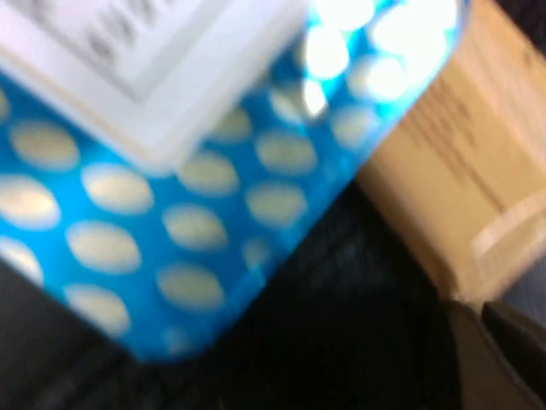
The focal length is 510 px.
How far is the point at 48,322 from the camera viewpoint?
0.332ft

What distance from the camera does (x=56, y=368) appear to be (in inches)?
3.94

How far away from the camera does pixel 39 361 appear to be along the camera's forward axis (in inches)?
3.93

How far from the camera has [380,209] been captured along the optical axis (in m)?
0.11

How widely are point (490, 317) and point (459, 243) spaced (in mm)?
16

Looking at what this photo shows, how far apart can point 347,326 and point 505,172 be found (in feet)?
0.15

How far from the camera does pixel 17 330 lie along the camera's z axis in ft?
0.33

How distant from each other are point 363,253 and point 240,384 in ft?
0.12

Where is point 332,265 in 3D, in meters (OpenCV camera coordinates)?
(0.014, 0.012, 0.111)

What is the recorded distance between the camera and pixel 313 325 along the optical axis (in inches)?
4.30

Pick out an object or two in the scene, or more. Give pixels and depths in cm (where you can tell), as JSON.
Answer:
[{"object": "bag", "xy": [171, 222]}, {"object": "bar", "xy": [466, 170], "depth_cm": 10.8}]

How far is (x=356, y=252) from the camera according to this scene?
0.11 meters

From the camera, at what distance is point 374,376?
11.0 centimetres

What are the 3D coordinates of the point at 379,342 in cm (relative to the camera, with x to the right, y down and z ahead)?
(2.3, 2.8, 11.1)

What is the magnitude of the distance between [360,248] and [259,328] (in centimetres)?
2.8
